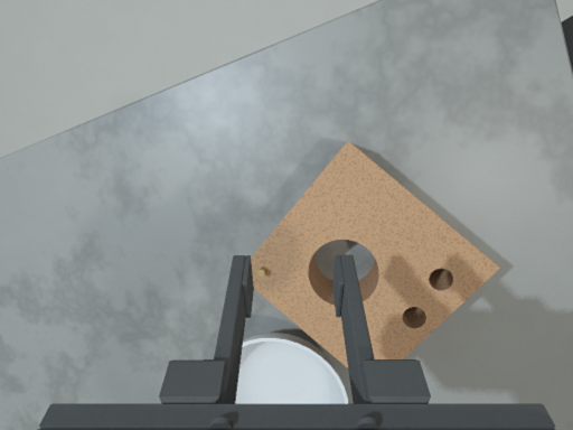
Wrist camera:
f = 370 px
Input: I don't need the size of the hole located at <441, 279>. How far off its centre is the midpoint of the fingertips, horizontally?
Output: approximately 4 inches
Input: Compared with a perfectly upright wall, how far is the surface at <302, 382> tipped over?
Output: approximately 90°
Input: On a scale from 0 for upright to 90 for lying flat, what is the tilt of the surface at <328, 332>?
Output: approximately 90°
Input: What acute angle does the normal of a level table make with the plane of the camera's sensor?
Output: approximately 76°
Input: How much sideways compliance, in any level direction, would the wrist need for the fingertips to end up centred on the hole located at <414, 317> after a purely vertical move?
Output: approximately 4 inches
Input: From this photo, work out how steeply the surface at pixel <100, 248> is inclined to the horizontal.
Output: approximately 0°
